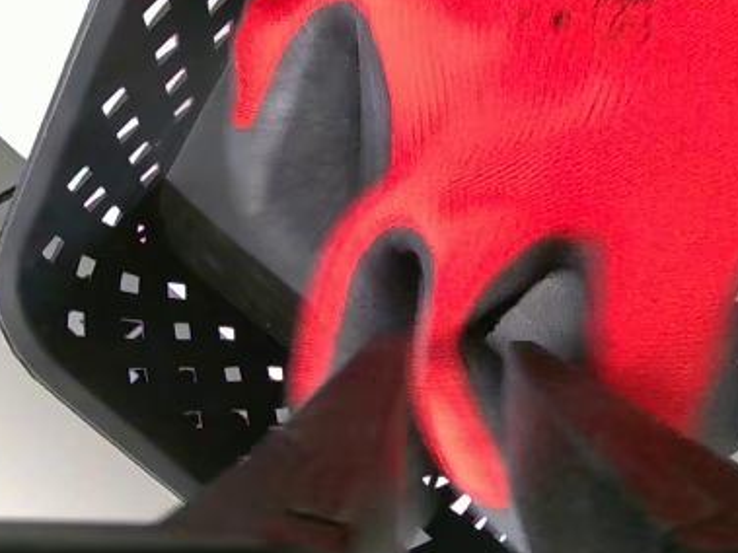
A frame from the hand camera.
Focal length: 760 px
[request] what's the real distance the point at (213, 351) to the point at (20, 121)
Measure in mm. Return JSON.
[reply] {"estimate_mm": 93}
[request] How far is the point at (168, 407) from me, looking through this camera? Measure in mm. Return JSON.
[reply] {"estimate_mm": 223}
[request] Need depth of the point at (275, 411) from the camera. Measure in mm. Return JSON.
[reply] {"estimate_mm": 243}
